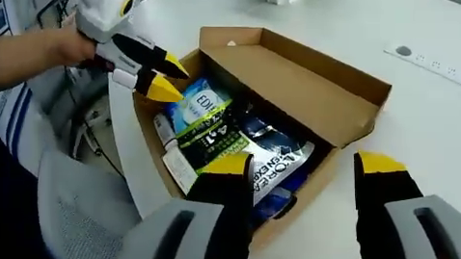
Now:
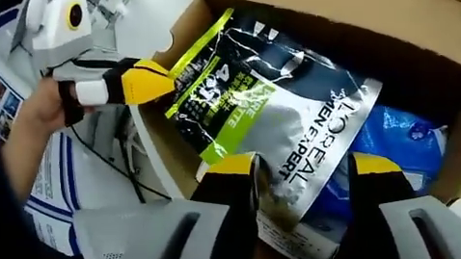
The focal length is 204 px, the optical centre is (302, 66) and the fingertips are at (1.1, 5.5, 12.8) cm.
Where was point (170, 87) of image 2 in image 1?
[177, 99]
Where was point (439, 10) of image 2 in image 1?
[344, 106]
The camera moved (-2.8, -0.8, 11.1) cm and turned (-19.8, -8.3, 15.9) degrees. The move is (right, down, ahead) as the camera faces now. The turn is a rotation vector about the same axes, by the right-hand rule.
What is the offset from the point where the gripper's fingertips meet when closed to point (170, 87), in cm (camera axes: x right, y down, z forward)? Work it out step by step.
In image 1: (177, 99)
Lens distortion: too large to triangulate
Estimated depth ~ 14.5 cm
Right of the camera ~ -11.2 cm
Down from the camera ~ 1.8 cm
From the fingertips = (right, down, depth) - fingertips = (-11.2, 1.8, 14.5) - (1.1, 5.5, 12.8) = (-12.3, -3.7, 1.7) cm
Between the fingers? no
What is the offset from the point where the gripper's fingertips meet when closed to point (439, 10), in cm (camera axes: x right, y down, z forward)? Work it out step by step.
In image 1: (344, 106)
Lens distortion: too large to triangulate
Estimated depth ~ 14.6 cm
Right of the camera ~ 12.1 cm
Down from the camera ~ -5.0 cm
From the fingertips = (right, down, depth) - fingertips = (12.1, -5.0, 14.6) - (1.1, 5.5, 12.8) = (11.0, -10.5, 1.8) cm
Between the fingers? no
